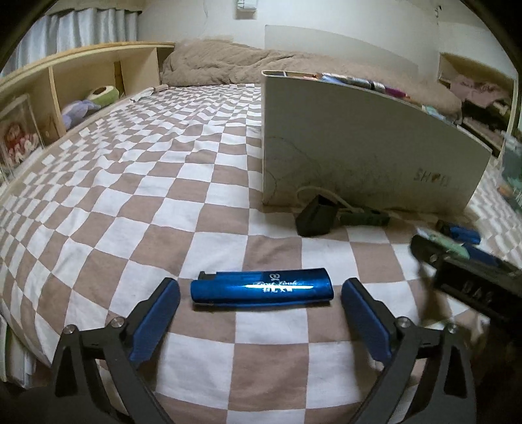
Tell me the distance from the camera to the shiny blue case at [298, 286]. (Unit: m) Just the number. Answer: 0.105
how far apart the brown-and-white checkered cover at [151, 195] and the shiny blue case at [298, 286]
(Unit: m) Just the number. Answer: 0.155
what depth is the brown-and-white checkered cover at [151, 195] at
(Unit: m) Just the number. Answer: 0.173
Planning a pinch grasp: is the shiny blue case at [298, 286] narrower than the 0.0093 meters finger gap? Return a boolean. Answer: false
